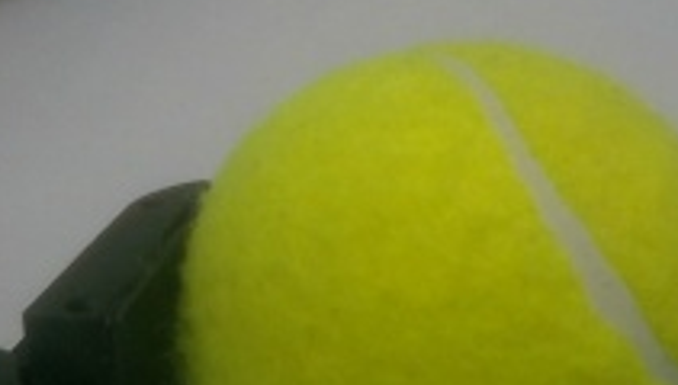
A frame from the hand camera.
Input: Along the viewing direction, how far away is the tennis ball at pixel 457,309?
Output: 6.1 centimetres
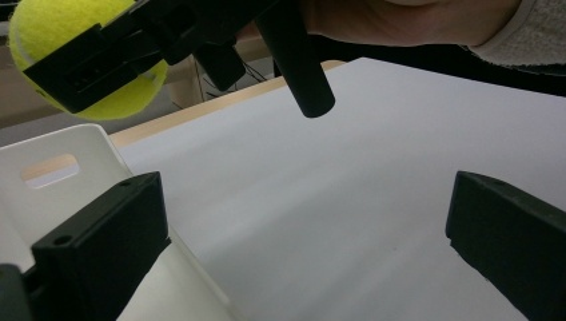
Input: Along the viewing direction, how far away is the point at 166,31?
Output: 10.0 centimetres
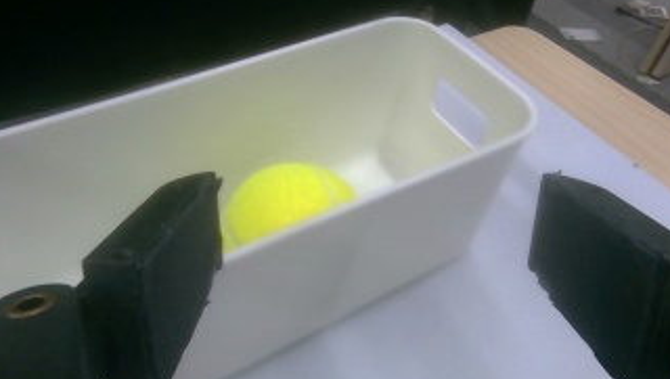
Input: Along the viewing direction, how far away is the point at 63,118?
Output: 17.7 centimetres
